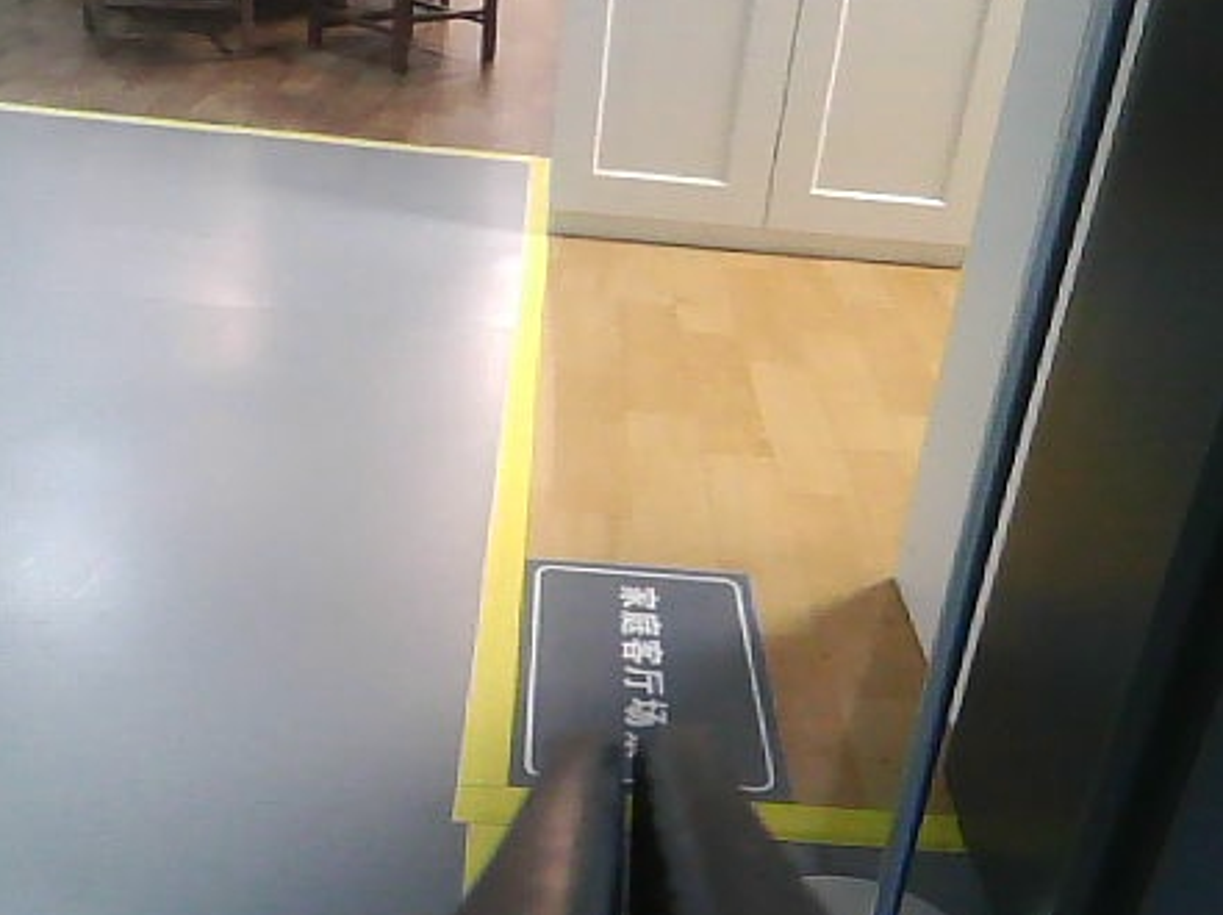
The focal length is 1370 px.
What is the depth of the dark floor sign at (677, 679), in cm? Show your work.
Physical size ≈ 29.9 cm
Opposite edges: (522, 671), (768, 685)
Apparent size = √((768 - 522)² + (685 - 671)²) = 246 px
Depth = focal length · physical size / apparent size = 1370 · 29.9 / 246 = 166.5 cm
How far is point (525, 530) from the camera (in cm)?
192.3
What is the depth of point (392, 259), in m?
2.800
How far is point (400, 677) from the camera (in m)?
1.616
